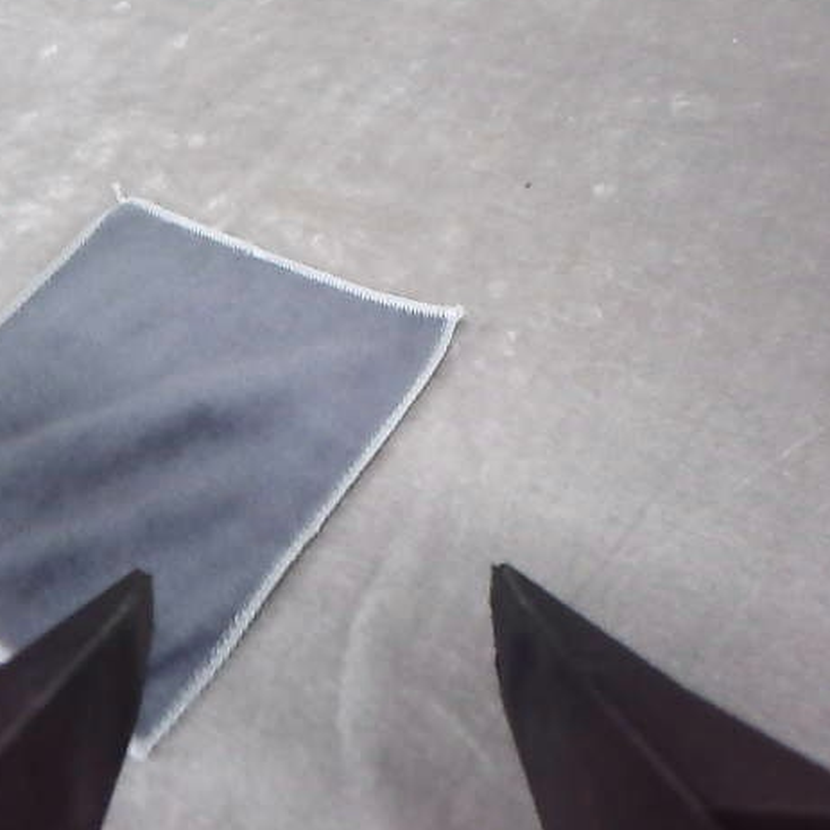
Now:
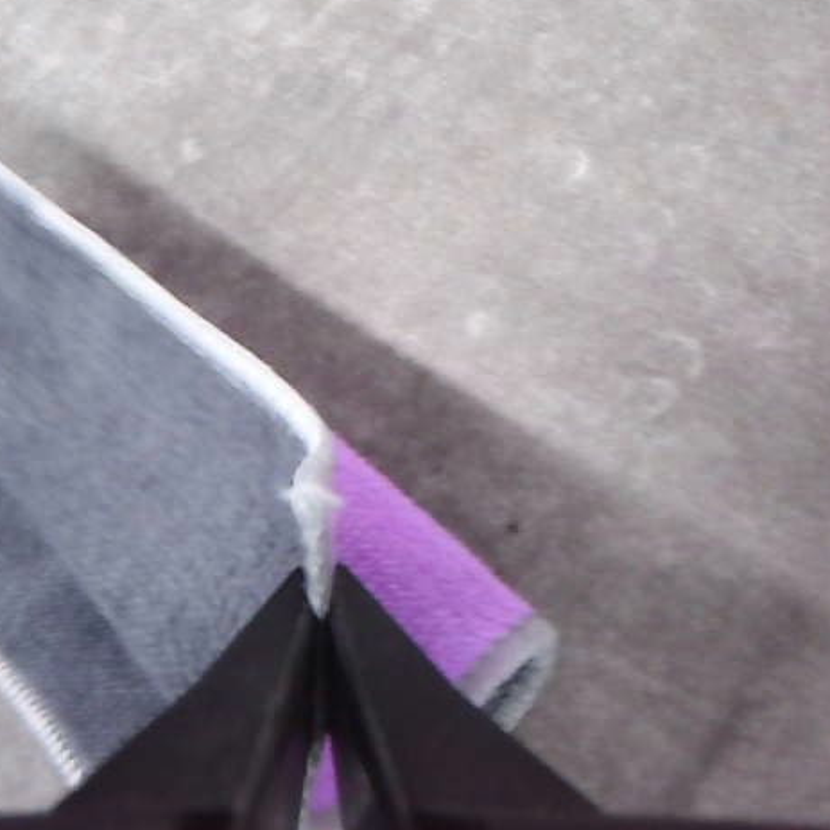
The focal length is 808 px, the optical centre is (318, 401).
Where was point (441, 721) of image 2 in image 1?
on the gripper
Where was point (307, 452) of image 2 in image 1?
moved
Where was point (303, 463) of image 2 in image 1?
moved
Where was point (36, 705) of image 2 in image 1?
out of view
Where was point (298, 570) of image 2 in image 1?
on the gripper
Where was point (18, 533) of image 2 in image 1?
out of view
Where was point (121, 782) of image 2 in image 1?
on the gripper
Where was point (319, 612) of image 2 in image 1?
on the gripper
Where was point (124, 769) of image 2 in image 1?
on the gripper
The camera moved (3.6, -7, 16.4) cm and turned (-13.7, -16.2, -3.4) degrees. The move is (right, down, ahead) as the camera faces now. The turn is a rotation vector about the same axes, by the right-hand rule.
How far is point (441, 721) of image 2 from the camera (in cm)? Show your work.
In image 1: it moves with the camera, so can't triangulate
Estimated depth: about 8.1 cm
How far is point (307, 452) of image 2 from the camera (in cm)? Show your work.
In image 1: it moved, so can't triangulate
Estimated depth: about 13.7 cm
